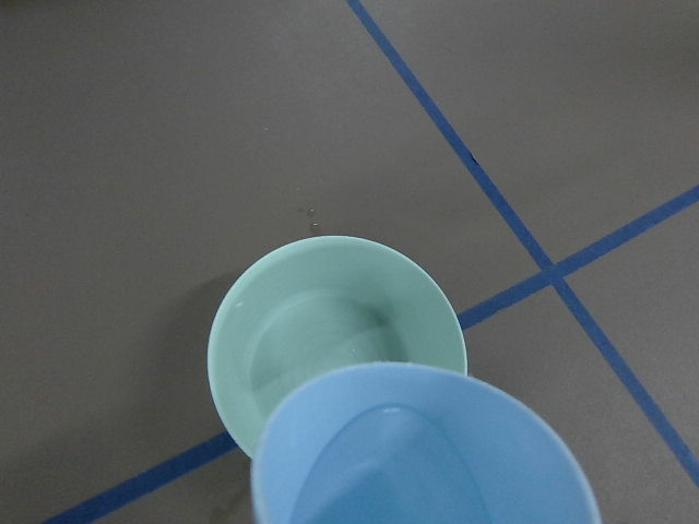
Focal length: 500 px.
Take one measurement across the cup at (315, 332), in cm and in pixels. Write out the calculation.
Actual span ≈ 11.7 cm
Endpoints: (209, 373), (437, 285)
Span in pixels = √((437 - 209)² + (373 - 285)²) = 244 px
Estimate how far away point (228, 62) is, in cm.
36.0
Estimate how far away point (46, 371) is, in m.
0.26
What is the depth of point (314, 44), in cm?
37.9
